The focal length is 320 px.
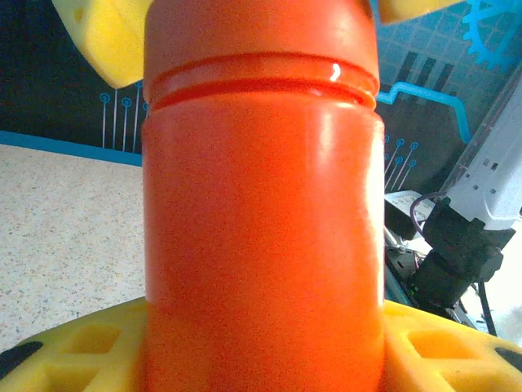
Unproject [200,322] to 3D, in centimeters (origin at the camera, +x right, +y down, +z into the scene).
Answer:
(-1.0, 2.1, 5.3)

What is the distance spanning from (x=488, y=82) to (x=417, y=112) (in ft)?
0.497

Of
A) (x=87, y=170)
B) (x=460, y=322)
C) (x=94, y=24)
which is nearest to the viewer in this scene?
(x=94, y=24)

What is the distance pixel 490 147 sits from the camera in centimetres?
34.5

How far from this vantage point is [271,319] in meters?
0.051

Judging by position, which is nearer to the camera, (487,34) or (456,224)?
(456,224)

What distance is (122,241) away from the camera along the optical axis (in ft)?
1.317

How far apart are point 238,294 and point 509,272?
73.9 cm

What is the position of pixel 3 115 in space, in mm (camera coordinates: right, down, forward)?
(-454, -142, 554)

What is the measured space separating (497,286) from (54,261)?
0.674m

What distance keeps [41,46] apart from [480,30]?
2.528 ft

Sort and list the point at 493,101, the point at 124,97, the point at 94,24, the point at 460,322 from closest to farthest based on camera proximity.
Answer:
the point at 94,24 → the point at 460,322 → the point at 124,97 → the point at 493,101

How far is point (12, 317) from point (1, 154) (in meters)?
0.324

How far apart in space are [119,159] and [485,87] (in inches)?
29.19

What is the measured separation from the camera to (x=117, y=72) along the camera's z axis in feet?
0.304

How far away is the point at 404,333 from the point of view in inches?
2.54

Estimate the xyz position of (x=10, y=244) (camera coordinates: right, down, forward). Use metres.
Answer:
(-0.282, 0.054, 0.353)

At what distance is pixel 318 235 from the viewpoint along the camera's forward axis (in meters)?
0.052

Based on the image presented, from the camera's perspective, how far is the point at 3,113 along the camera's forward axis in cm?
55.3

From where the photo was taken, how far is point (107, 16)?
9.1 cm

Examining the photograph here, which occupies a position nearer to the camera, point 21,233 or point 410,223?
point 21,233

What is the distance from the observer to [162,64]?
54mm

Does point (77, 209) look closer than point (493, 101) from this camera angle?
Yes
